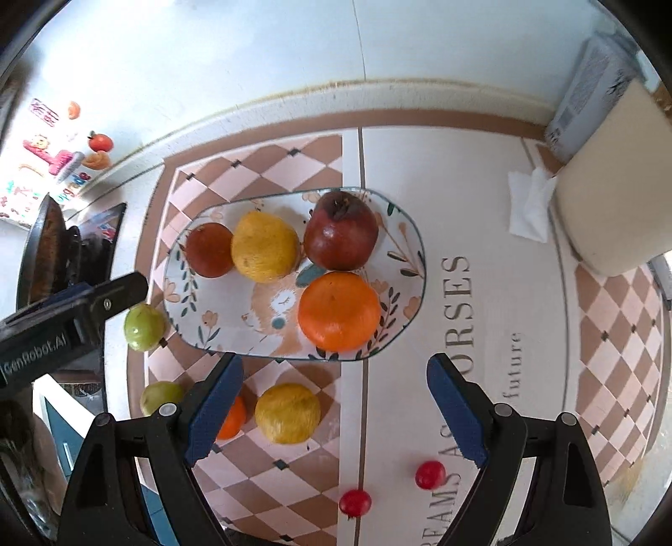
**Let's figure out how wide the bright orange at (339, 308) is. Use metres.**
0.060 m.

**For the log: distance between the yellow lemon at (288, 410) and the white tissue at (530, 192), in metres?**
0.316 m.

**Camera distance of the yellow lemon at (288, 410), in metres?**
0.182 m.

